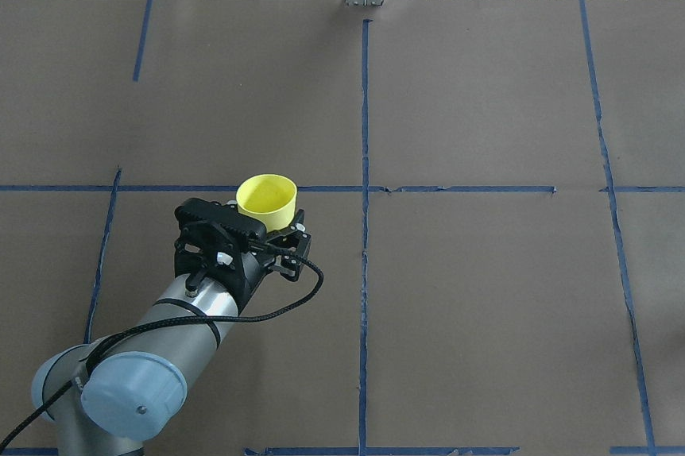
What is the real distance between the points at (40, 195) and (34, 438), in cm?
37.8
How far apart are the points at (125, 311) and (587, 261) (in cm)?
70.1
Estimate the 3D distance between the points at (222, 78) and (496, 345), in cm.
64.6
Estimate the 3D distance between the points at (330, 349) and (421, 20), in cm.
62.8
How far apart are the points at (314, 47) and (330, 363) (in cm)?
56.4
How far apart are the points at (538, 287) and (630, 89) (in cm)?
41.2
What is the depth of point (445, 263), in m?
0.853
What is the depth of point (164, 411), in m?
0.470
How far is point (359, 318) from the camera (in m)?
0.823
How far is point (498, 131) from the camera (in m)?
0.940
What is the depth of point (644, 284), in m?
0.844
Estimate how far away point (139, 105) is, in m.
0.946
